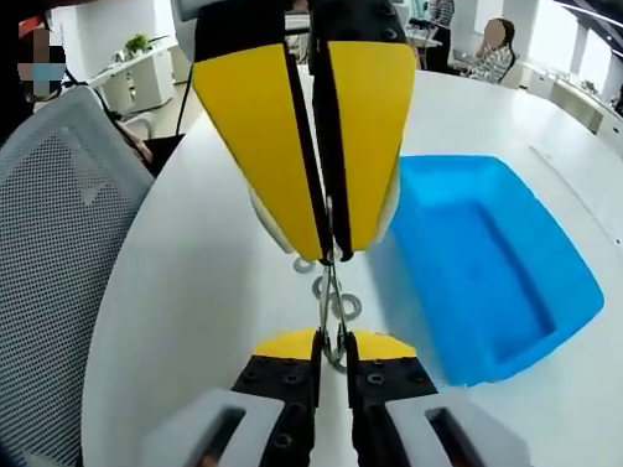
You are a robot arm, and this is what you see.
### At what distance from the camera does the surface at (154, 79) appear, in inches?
92.0in

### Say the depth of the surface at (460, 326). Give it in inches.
4.4in

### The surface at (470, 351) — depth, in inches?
4.0in

